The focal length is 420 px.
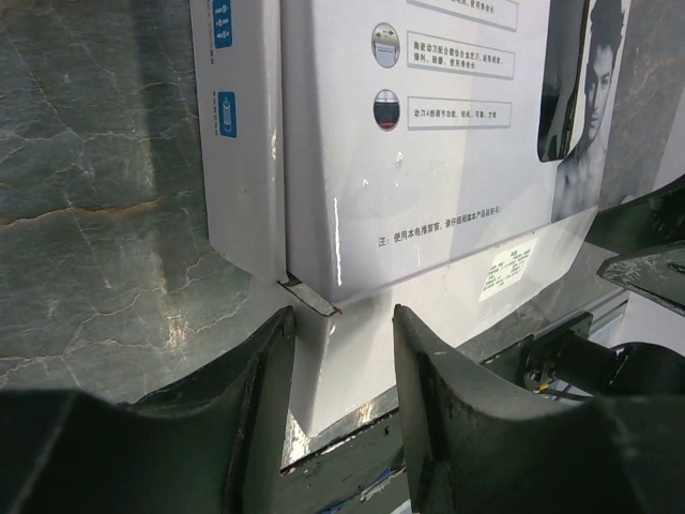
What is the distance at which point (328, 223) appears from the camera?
12.7 centimetres

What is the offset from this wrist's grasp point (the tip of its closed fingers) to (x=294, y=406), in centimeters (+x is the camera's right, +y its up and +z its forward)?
(-1.9, -3.7, 0.9)

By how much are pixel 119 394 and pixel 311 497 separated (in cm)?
17.9

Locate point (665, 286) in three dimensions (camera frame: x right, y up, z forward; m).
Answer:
(0.192, -0.017, 0.251)

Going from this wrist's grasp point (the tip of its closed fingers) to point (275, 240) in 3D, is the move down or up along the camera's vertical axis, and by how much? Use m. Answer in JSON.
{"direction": "up", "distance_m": 0.025}

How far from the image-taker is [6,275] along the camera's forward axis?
0.149 metres

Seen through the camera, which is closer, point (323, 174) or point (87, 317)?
point (323, 174)

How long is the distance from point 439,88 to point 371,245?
62mm

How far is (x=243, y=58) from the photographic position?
132mm

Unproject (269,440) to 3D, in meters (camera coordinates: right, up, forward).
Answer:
(-0.018, -0.041, 0.093)

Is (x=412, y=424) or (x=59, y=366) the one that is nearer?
(x=412, y=424)

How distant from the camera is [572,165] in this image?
0.243 m

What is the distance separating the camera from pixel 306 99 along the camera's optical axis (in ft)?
0.395

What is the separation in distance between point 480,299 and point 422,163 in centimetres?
8.7

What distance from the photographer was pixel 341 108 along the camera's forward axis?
0.122 metres

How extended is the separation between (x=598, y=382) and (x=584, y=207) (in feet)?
1.025

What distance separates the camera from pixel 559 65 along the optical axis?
20.4 cm

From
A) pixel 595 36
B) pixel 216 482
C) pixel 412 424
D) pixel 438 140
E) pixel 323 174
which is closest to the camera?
pixel 216 482

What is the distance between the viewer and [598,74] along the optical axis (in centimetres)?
23.6

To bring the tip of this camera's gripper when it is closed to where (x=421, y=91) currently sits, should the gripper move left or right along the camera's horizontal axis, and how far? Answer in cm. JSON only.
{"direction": "right", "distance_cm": 2.6}

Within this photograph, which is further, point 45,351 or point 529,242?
point 529,242

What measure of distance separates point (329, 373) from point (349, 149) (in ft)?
0.251

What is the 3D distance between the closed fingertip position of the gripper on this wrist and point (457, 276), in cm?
5.9

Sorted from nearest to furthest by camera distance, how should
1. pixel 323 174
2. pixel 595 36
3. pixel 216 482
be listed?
pixel 216 482 → pixel 323 174 → pixel 595 36

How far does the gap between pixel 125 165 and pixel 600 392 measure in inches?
21.31

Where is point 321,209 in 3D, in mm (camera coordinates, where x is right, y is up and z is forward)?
(-8, 15, 126)

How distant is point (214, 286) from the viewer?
0.673ft
